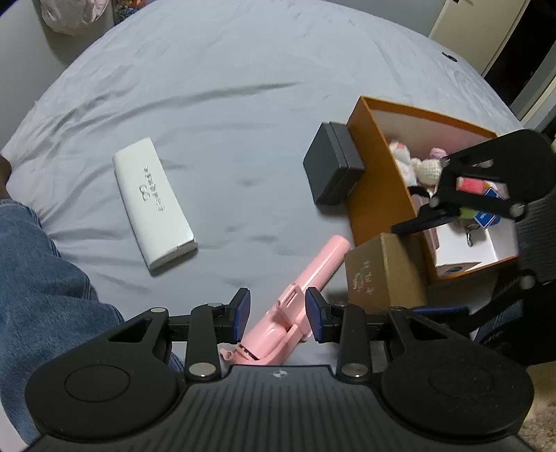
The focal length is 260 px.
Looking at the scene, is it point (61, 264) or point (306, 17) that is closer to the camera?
point (61, 264)

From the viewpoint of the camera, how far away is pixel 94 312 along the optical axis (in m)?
0.17

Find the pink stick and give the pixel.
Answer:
(298, 299)

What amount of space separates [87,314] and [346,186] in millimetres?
292

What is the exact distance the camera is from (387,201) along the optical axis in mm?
235

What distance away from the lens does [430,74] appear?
63.4 centimetres

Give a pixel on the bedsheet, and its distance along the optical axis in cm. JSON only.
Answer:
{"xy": [226, 87], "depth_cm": 39.3}

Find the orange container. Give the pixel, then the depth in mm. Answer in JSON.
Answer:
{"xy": [377, 187], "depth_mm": 250}

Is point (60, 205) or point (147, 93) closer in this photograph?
point (60, 205)

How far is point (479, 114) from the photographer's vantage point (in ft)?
1.97

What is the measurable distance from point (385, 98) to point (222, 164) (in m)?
0.40

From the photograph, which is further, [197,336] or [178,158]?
[178,158]

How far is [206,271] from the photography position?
0.27 m

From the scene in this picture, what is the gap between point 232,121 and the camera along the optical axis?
14.16 inches

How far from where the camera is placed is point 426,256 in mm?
192

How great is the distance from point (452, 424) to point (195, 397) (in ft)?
0.20

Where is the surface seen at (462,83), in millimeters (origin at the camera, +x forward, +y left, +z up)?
(696, -716, 585)

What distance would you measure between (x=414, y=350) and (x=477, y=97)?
1.11 metres

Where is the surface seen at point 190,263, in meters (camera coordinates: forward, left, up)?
(0.267, 0.095, -0.032)

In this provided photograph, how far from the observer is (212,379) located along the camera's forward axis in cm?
6.1
